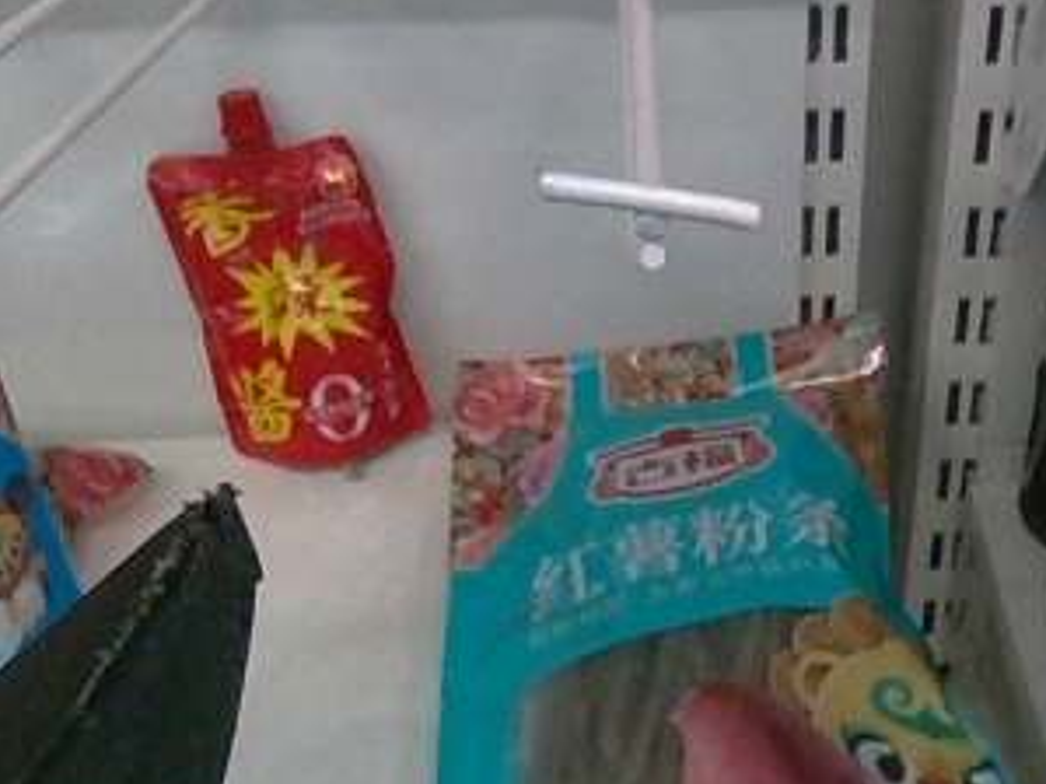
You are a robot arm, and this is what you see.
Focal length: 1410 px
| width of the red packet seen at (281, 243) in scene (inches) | 3.4 |
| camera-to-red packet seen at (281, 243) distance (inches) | 23.9 |
